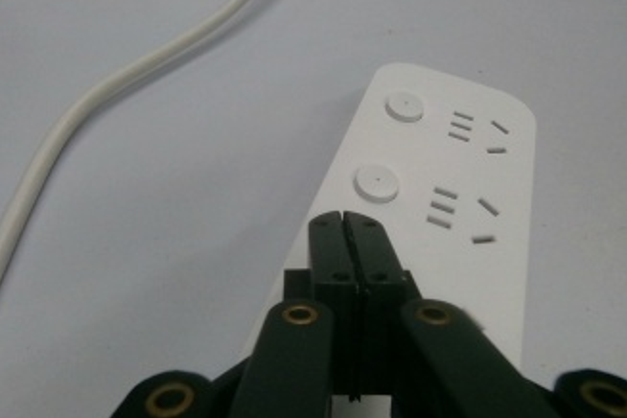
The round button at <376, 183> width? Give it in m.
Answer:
0.015
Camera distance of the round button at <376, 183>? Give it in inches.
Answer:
5.3
